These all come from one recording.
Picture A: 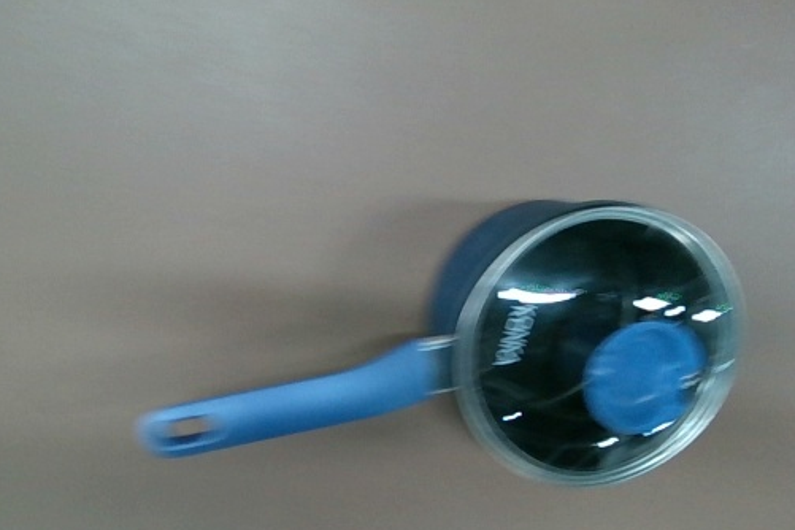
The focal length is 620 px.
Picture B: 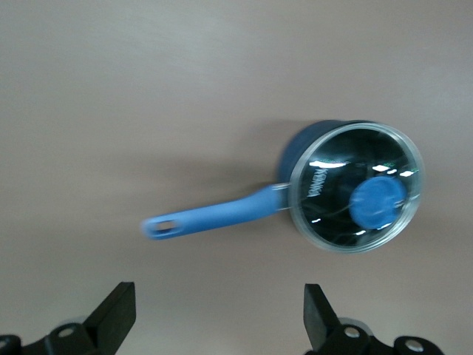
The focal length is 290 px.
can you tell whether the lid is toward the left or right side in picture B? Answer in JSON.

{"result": "right"}

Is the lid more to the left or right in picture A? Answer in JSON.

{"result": "right"}

